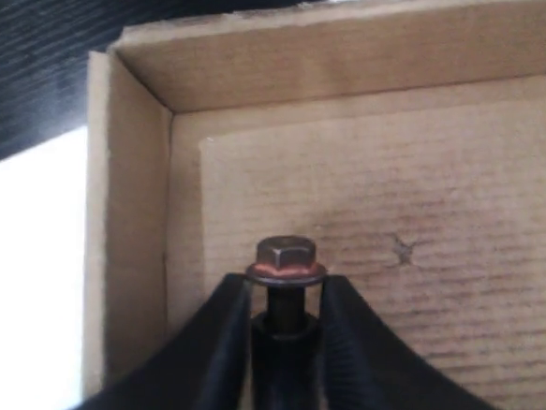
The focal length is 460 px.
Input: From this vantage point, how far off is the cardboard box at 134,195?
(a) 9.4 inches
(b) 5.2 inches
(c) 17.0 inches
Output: b
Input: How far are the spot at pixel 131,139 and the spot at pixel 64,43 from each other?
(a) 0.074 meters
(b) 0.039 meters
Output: a
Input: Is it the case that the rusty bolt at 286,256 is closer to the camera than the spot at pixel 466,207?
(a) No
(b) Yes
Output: b
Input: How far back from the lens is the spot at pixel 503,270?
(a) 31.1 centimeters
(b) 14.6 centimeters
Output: b
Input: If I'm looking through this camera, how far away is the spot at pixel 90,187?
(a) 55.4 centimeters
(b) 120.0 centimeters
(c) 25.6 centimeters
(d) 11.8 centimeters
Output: d
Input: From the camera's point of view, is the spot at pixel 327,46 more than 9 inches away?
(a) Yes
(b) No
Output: b
